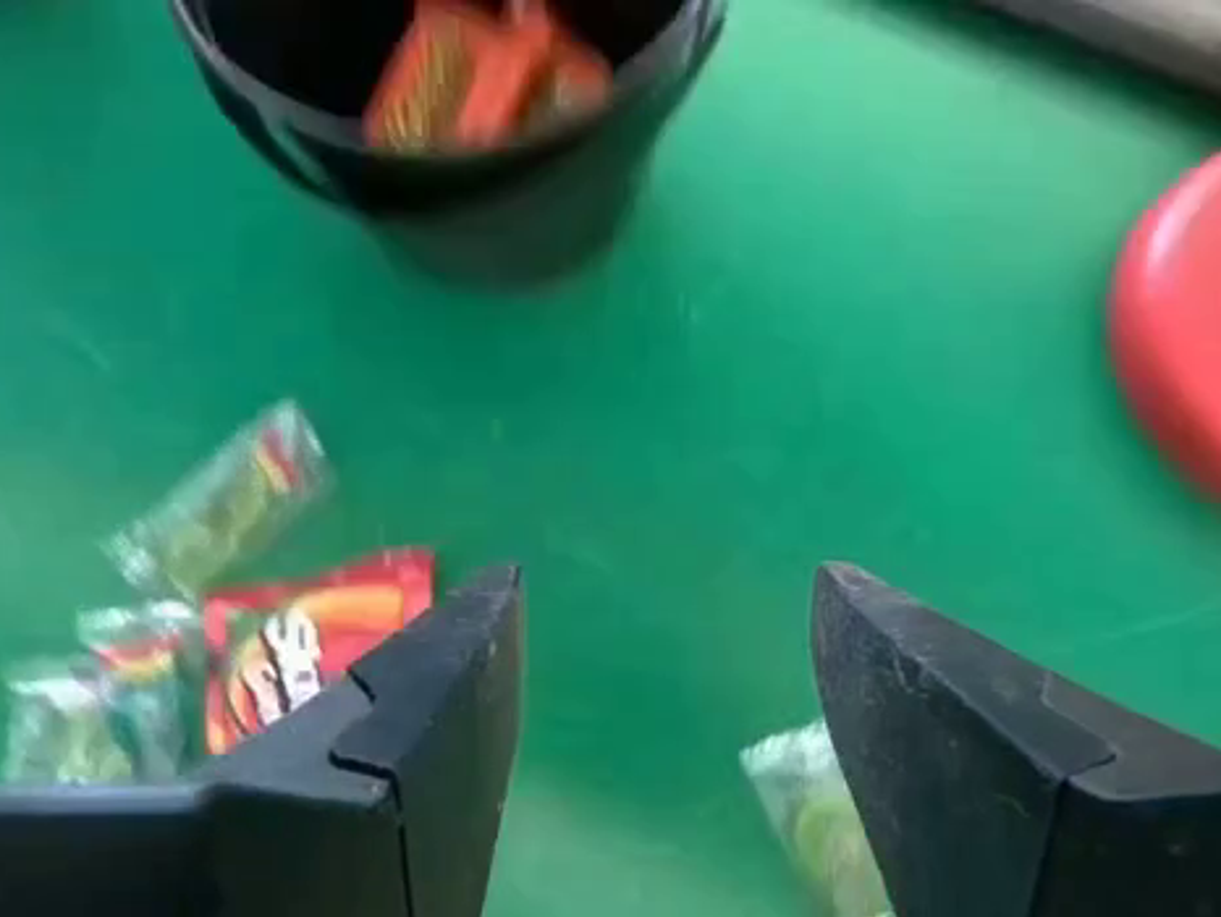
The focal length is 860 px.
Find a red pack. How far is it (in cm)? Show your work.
Pixel: (289, 630)
Edges: (207, 681), (419, 551)
Size in the image = √((419 − 207)² + (681 − 551)²) = 249 px
True size ≈ 7.8 cm
Depth = focal length × true size / size in the image = 860 × 7.8 / 249 = 26.9 cm
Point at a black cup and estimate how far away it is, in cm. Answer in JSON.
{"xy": [499, 213], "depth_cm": 23.1}
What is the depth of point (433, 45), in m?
0.288
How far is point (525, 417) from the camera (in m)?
0.306
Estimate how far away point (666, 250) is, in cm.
32.1
